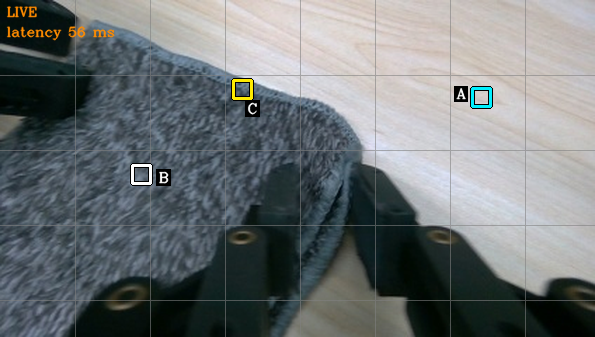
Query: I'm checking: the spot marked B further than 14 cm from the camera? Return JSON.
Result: {"value": false}
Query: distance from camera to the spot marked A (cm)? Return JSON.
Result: {"value_cm": 12.2}
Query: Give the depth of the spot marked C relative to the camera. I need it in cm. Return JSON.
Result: {"value_cm": 11.0}
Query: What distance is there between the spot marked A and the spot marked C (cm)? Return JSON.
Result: {"value_cm": 9.5}
